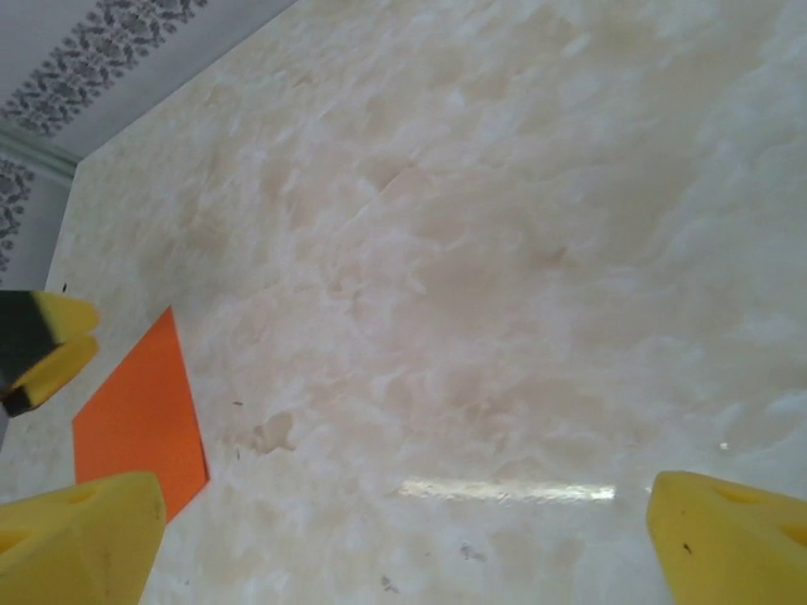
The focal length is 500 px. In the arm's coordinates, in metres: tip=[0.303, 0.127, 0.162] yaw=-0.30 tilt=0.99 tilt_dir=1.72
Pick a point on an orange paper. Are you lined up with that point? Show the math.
Orange paper: at (135, 425)
Spot straight below the gripper: (605, 504)
Offset right in the picture ~ -0.398 m
Offset up in the picture ~ 0.073 m
Picture right, in the arm's axes = (cos(yaw), sin(yaw)) = (cos(-0.30), sin(-0.30)) = (0.955, -0.296)
Picture up, in the arm's axes = (-sin(yaw), cos(yaw)) = (0.296, 0.955)
Move = offset right * picture right + offset up * picture up = -0.398 * (0.955, -0.296) + 0.073 * (0.296, 0.955) = (-0.358, 0.188) m
New position = tip + move = (0.303, 0.127) + (-0.358, 0.188) = (-0.055, 0.315) m
Length of the move = sqrt((-0.358)**2 + 0.188**2) = 0.404 m
Lined up (within 0.02 m)? 0.404 >= 0.02, so no
